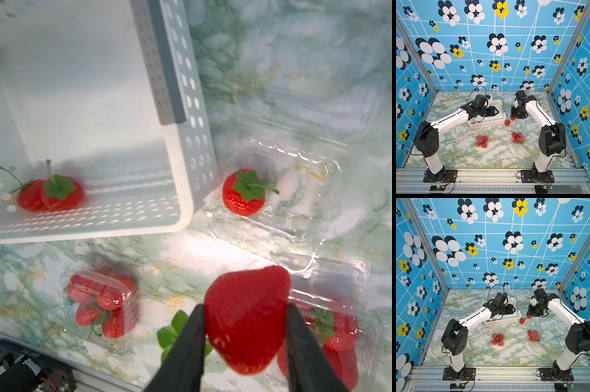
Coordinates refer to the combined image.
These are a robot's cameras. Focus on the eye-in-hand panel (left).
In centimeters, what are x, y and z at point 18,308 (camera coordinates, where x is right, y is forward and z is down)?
(-30.2, 44.7, 18.3)

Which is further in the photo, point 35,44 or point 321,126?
point 35,44

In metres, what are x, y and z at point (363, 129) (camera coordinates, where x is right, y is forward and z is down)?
(0.136, 0.157, -0.051)

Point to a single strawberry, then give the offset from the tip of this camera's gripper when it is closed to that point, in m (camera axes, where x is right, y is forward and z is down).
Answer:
[242,192], offset (0.023, 0.085, -0.052)

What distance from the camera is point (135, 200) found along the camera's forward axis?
25.6 cm

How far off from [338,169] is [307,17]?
4.60 inches

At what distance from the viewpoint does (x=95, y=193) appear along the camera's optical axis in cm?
29.6

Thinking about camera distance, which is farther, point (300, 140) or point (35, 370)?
point (35, 370)

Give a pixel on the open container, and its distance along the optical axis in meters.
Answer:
[292,217], 0.198 meters

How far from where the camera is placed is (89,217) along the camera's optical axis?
0.807 ft

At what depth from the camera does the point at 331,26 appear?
0.15 metres

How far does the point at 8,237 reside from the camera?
262mm

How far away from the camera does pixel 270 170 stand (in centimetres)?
19.7

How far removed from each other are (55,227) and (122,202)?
65 mm

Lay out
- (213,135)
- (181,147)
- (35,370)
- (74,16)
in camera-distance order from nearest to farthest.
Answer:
(181,147) → (213,135) → (74,16) → (35,370)

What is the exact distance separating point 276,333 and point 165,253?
20.6 centimetres

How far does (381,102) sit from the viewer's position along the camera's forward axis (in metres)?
0.15

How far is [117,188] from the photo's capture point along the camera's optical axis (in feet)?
0.92

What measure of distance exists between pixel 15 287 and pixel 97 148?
31.1cm
